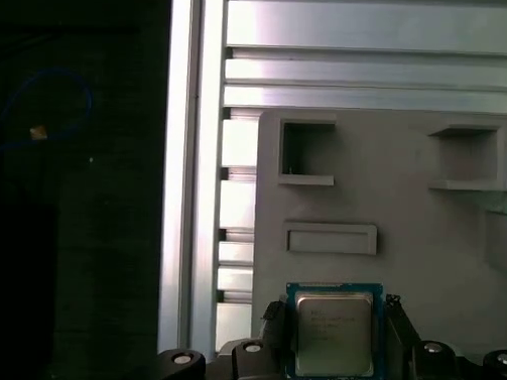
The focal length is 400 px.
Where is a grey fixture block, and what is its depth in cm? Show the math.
Pixel: (305, 237)
Edge pixels: (286, 236), (376, 240)
Size in pixels = sqrt((376 - 286)**2 + (240 - 236)**2) = 90 px
True size ~ 5.5 cm
Depth = focal length * true size / size in pixels = 400 * 5.5 / 90 = 24.4 cm
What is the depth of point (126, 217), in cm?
110.2
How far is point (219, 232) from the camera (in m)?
0.261
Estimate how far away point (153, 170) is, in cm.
110.7
